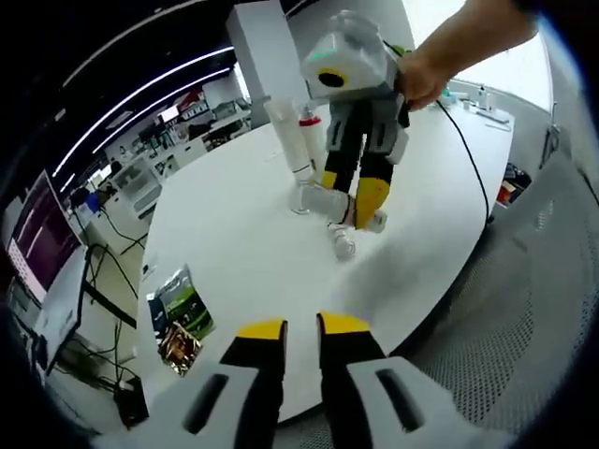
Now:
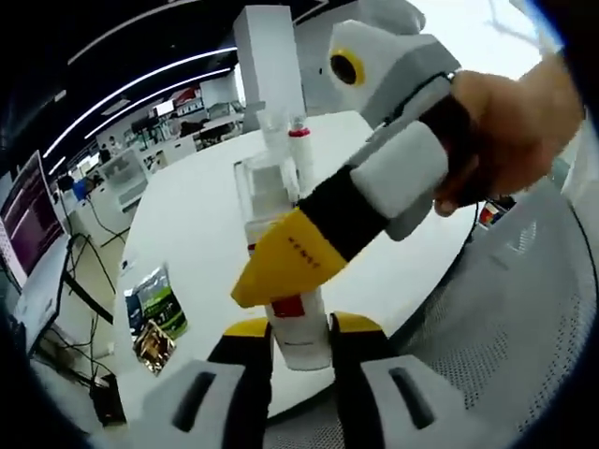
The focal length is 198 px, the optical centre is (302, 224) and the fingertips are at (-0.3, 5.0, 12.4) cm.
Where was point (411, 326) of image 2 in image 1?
[439, 312]
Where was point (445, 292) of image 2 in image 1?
[470, 276]
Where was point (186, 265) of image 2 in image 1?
[208, 263]
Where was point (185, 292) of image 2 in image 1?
[208, 292]
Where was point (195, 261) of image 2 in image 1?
[216, 259]
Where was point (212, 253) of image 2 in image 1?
[234, 250]
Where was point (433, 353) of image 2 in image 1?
[461, 338]
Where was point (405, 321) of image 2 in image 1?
[433, 308]
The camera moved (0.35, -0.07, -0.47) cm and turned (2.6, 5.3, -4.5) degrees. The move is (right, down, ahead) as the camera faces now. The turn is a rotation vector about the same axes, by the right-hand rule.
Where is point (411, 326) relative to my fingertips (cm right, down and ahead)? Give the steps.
In image 1: (439, 312)
Lens distortion: too large to triangulate
Estimated depth ≈ 17.9 cm
Right of the camera ≈ 12.4 cm
Down from the camera ≈ 11.7 cm
From the fingertips = (right, down, depth) − fingertips = (12.4, 11.7, 17.9) − (-0.3, 5.0, 12.4) = (12.7, 6.7, 5.5) cm
Is that point where the fingertips would close? no
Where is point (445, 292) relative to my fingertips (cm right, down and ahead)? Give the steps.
In image 1: (470, 276)
Lens distortion: too large to triangulate
Estimated depth ≈ 19.8 cm
Right of the camera ≈ 18.6 cm
Down from the camera ≈ 8.8 cm
From the fingertips = (right, down, depth) − fingertips = (18.6, 8.8, 19.8) − (-0.3, 5.0, 12.4) = (18.9, 3.8, 7.4) cm
Is that point where the fingertips would close? no
